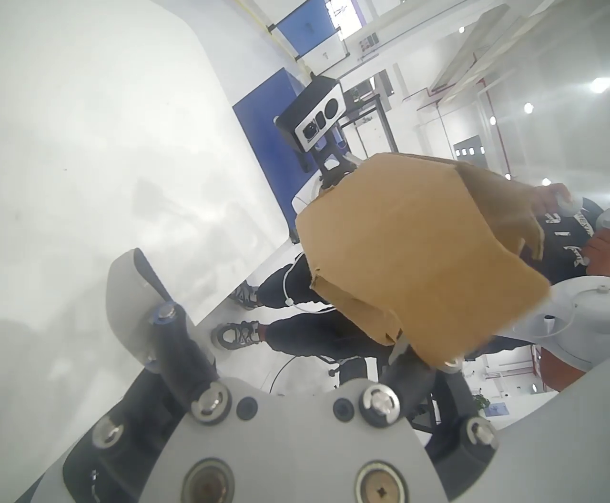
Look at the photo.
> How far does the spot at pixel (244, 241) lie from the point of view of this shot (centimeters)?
46.2 cm
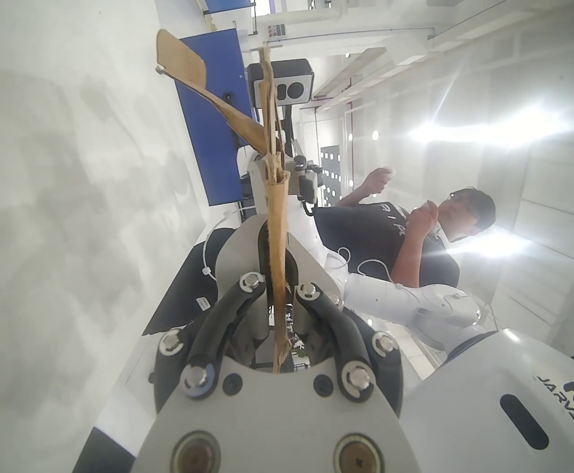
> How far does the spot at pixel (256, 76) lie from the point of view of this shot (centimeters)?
21.0 cm
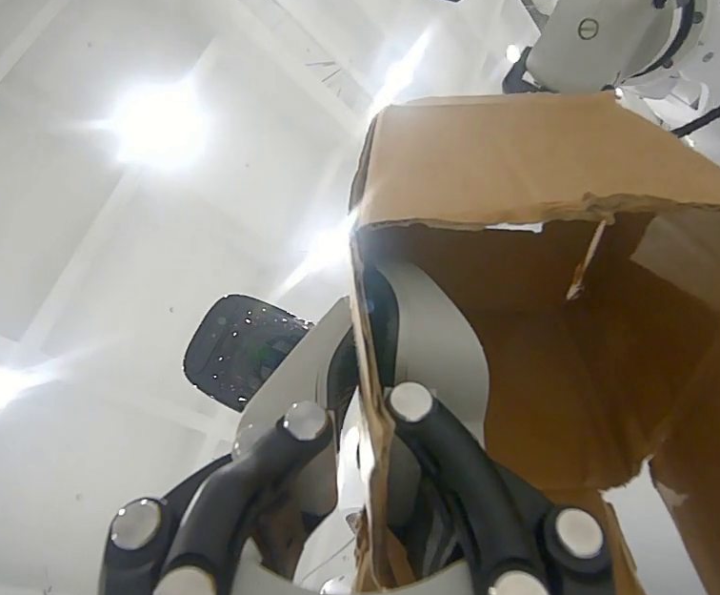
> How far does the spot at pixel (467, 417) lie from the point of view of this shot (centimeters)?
9.1 cm
